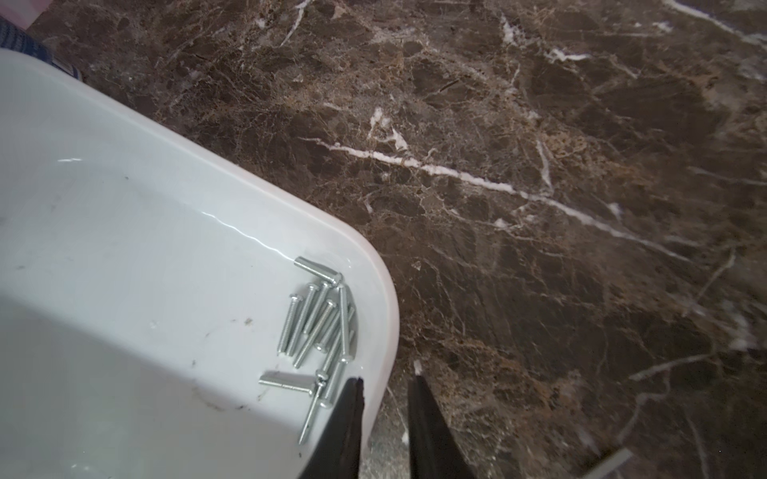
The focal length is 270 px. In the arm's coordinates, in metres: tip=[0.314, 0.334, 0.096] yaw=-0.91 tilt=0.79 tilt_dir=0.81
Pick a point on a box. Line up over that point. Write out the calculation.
Box: at (124, 248)
Going straight down, the gripper lands at: (401, 367)
Error right in the image ≈ -0.190 m
Error up in the image ≈ 0.070 m
Image right, in the arm's axes = (cos(yaw), sin(yaw)) = (cos(-0.91), sin(-0.91)) = (0.614, -0.790)
Image up, in the arm's axes = (-sin(yaw), cos(yaw)) = (0.790, 0.614)
Move = error right · image right + error up · image up = -0.190 · (0.614, -0.790) + 0.070 · (0.790, 0.614) = (-0.061, 0.193) m
Goal = tip + move = (0.314, 0.334) + (-0.061, 0.193) = (0.253, 0.527) m
Length of the move = √((-0.061)² + 0.193²) = 0.202 m
Lined up before the move (within 0.02 m)? 0.202 ≥ 0.02, so no
